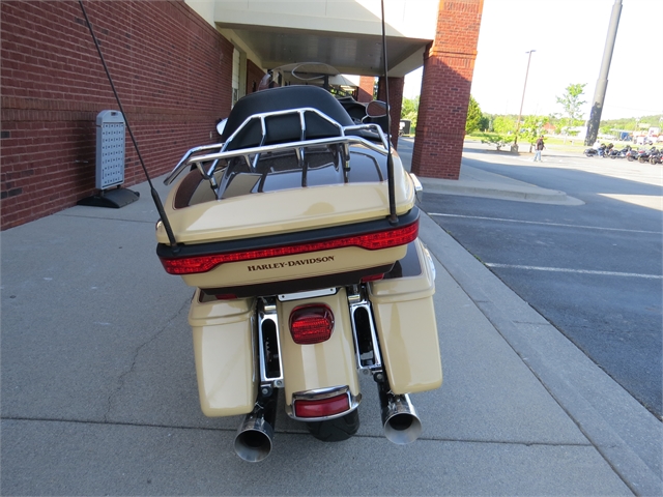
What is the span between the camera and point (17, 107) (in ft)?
16.5

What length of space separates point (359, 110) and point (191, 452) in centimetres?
392

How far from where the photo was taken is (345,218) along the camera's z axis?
196 cm

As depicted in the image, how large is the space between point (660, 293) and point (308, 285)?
5.18m

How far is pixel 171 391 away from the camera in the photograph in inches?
115

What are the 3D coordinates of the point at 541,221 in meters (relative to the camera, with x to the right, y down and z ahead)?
(3.93, -0.51, 9.35)

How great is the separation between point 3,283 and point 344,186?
3356 millimetres

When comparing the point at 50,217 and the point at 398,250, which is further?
the point at 50,217

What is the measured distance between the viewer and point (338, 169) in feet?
7.40

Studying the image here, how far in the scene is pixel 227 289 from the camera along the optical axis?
6.78 ft

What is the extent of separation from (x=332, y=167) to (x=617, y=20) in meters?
46.2

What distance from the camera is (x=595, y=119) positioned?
43719mm

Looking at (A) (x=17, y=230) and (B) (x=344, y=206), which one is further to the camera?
(A) (x=17, y=230)

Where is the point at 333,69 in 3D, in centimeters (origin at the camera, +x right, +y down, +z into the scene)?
(2, -208, 580)

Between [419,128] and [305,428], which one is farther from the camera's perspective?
[419,128]

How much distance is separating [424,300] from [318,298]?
49 centimetres

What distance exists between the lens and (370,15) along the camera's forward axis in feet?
40.5

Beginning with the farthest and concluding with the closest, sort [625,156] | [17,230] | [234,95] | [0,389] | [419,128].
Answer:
[625,156] → [234,95] → [419,128] → [17,230] → [0,389]

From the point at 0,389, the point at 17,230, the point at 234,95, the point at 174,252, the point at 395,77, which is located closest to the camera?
the point at 174,252

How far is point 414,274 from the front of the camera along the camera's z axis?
2.38 m

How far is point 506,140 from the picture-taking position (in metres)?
39.1

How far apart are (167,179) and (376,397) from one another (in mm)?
1765

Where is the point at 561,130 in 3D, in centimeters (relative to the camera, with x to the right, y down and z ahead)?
(3624, -1849, 7844)
